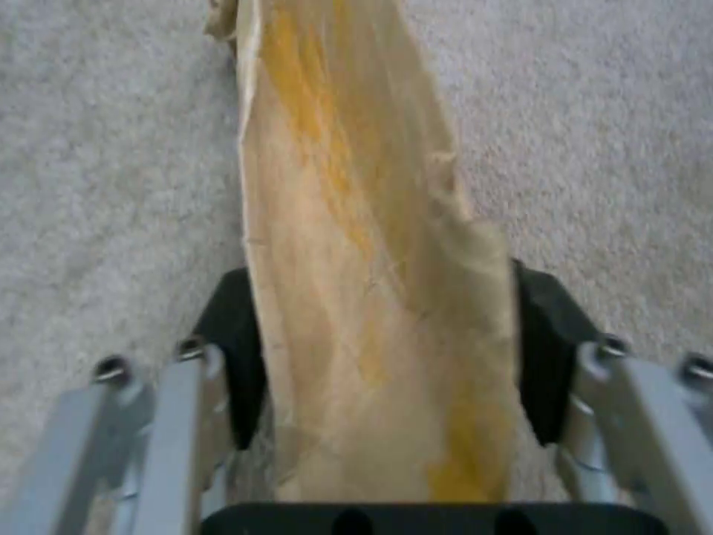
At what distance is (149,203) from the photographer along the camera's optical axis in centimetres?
13.5

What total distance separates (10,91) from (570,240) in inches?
9.42

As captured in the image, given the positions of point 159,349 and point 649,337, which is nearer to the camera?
point 159,349

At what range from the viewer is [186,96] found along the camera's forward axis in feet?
0.51

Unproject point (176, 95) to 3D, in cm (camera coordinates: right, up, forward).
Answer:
(-7.8, 5.6, 15.4)

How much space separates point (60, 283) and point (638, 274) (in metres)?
0.23

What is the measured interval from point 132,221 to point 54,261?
0.03 meters

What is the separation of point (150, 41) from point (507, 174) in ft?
0.56

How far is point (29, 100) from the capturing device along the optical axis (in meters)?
0.14

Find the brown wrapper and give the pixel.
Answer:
[356,224]

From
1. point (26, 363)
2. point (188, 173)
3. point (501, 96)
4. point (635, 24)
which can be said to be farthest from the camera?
point (635, 24)

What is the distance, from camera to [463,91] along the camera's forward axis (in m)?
0.18

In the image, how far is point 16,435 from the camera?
10.4 centimetres

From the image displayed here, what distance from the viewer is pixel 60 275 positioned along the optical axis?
0.12 m

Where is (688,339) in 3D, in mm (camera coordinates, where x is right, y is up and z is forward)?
(138, -23, 150)

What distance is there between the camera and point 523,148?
0.17 metres

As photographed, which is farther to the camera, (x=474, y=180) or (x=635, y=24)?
(x=635, y=24)

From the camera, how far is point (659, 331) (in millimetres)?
149
